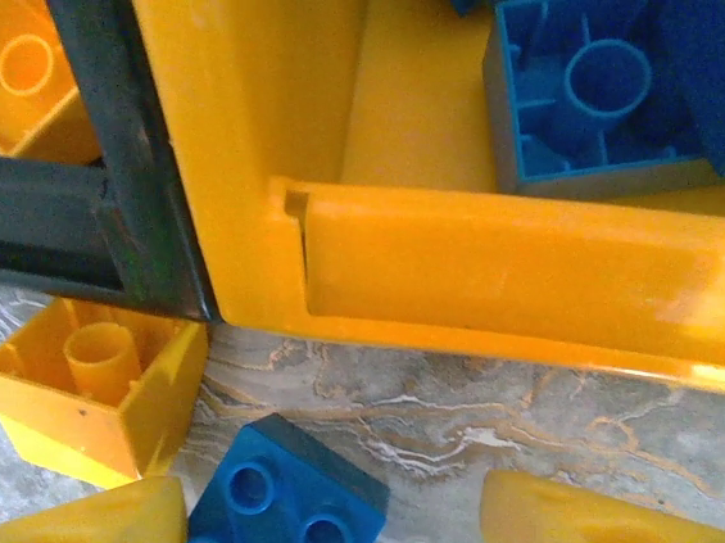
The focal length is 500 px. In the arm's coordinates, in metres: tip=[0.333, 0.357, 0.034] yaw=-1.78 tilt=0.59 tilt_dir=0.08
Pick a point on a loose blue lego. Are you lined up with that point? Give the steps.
Loose blue lego: at (282, 524)
Spot straight below the gripper: (334, 498)
Error right in the image ≈ -0.009 m
Error up in the image ≈ -0.004 m
Image right, in the arm's axes = (cos(yaw), sin(yaw)) = (cos(-1.78), sin(-1.78)) = (-0.208, -0.978)
Image up, in the arm's axes = (-sin(yaw), cos(yaw)) = (0.978, -0.208)
Move = error right * image right + error up * image up = -0.009 * (-0.208, -0.978) + (-0.004) * (0.978, -0.208) = (-0.002, 0.010) m
Target = tip + move = (0.333, 0.357) + (-0.002, 0.010) = (0.331, 0.367) m
Length of the move = sqrt((-0.002)^2 + 0.010^2) = 0.010 m
Lined up (within 0.02 m)? 0.010 < 0.02, so yes
